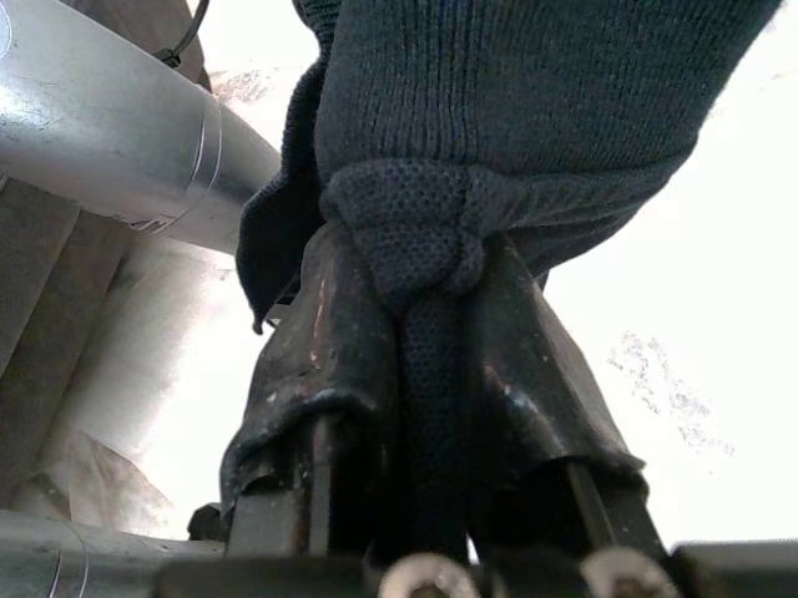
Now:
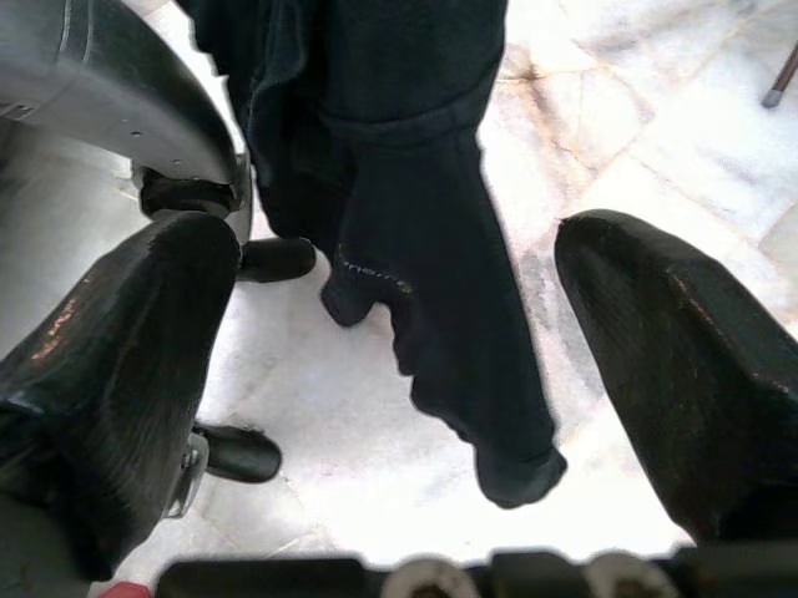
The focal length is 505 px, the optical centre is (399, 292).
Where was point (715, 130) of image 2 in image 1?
out of view
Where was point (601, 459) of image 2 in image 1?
hidden
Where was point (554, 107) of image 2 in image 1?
hidden
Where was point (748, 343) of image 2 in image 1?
on the gripper
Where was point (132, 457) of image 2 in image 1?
on the gripper
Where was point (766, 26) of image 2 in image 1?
out of view
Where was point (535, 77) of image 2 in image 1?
hidden
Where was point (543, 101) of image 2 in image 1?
hidden
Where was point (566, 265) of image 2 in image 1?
on the gripper
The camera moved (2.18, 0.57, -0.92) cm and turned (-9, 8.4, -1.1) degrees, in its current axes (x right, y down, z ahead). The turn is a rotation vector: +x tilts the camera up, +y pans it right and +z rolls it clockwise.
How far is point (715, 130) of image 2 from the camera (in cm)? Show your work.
Same point in image 1: out of view, so can't triangulate
Depth ≈ 86.4 cm
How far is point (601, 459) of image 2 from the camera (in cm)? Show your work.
Same point in image 1: hidden, so can't triangulate
Depth ≈ 71.0 cm
